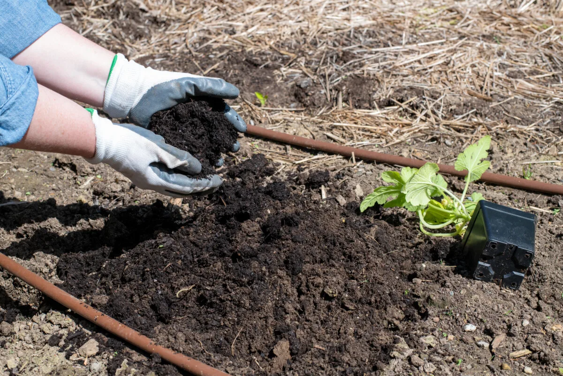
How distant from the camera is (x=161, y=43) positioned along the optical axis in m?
4.63

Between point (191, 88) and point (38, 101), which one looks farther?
point (191, 88)

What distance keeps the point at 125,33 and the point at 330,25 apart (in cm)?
221

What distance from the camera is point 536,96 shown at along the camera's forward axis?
381cm

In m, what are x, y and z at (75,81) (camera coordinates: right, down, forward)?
(-1.18, -0.61, 2.52)

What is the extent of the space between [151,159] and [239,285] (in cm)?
82

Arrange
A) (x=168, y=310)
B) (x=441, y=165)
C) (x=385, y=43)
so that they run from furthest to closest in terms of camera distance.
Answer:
(x=385, y=43), (x=441, y=165), (x=168, y=310)

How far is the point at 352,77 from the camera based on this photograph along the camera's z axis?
4023 mm

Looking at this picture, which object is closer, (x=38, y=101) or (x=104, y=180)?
(x=38, y=101)

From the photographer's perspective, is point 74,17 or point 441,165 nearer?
point 441,165

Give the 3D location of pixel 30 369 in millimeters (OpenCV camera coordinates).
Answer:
(-1225, 882, 2152)

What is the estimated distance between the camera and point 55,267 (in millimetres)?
2574

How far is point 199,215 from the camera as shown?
2783mm

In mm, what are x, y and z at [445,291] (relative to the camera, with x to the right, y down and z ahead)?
(868, 543, 2330)

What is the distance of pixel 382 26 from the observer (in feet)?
15.1

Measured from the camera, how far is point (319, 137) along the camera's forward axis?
3.56 metres

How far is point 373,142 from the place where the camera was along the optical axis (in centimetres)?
350

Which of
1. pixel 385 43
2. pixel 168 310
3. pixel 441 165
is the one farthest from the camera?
pixel 385 43

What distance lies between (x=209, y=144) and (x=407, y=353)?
61.3 inches

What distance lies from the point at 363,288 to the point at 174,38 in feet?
11.5

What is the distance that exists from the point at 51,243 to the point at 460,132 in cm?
309

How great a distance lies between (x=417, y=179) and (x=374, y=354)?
97 centimetres

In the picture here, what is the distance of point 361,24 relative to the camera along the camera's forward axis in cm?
464
